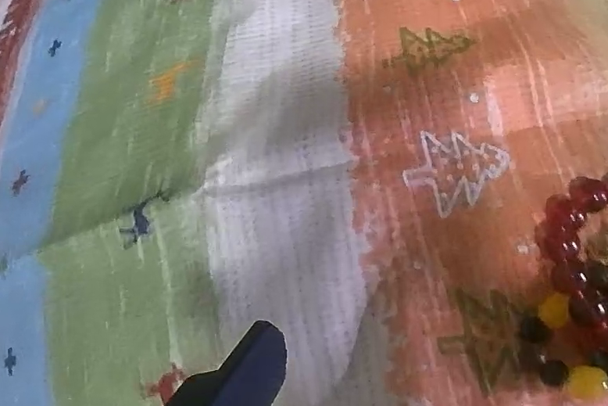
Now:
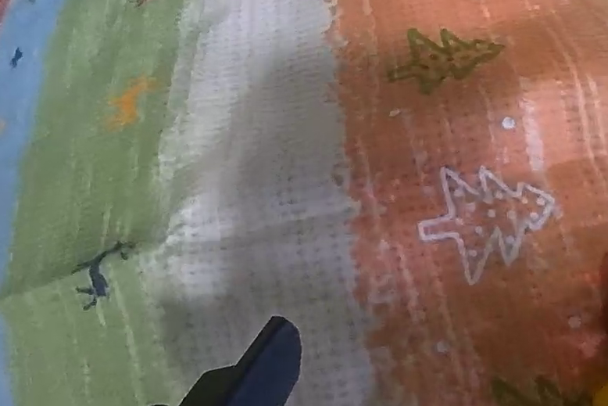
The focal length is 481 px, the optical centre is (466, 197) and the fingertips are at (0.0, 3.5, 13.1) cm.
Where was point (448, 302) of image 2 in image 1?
[424, 231]
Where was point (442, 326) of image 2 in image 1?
[418, 249]
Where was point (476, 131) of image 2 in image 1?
[448, 103]
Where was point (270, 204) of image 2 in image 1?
[289, 158]
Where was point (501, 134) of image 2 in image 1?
[468, 105]
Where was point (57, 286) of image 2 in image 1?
[100, 230]
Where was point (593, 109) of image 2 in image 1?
[542, 87]
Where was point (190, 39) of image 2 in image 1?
[220, 31]
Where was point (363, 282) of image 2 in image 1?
[359, 215]
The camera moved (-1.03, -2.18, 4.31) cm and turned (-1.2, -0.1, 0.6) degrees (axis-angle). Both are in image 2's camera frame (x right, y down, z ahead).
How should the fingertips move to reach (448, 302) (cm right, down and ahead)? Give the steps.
In image 1: (424, 231)
Lens distortion: small
With the camera's turn undone = (424, 231) rotated by (1.2, 0.1, -0.6) degrees = (425, 221)
Disparity in y = 221 - 302 = -81 px
Pixels from centre = 221 - 197 = 24 px
Depth = (focal length * move down - pixels from centre * move ahead) / disparity = (481 * (-2.18) - 24 * 4.31) / (-81) = (-1048.58 - 103.44) / (-81) = -1152.02 / (-81) = 14.2 cm
Right of the camera = (x - centre x) * depth / focal length = (448 - 466) * 14.2 / 481 = -0.5 cm
Down from the camera = (y - centre y) * depth / focal length = (302 - 197) * 14.2 / 481 = 3.1 cm
From the fingertips = (right, down, depth) - fingertips = (-0.5, 3.1, 14.2) - (0.0, 3.5, 13.1) = (-0.5, -0.4, 1.1) cm
Would closing now pinch that exact spot? maybe
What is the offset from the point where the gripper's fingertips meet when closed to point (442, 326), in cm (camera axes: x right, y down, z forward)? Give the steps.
In image 1: (418, 249)
Lens distortion: small
With the camera's turn undone = (418, 249) rotated by (1.2, 0.1, -0.6) degrees = (419, 239)
Disparity in y = 239 - 326 = -87 px
Pixels from centre = 239 - 197 = 42 px
Depth = (focal length * move down - pixels from centre * move ahead) / disparity = (481 * (-2.18) - 42 * 4.31) / (-87) = (-1048.58 - 181.02) / (-87) = -1229.6 / (-87) = 14.1 cm
Right of the camera = (x - centre x) * depth / focal length = (442 - 466) * 14.1 / 481 = -0.7 cm
Down from the camera = (y - centre y) * depth / focal length = (326 - 197) * 14.1 / 481 = 3.8 cm
From the fingertips = (right, down, depth) - fingertips = (-0.7, 3.8, 14.1) - (0.0, 3.5, 13.1) = (-0.7, 0.3, 1.0) cm
Would closing now pinch that exact spot? maybe
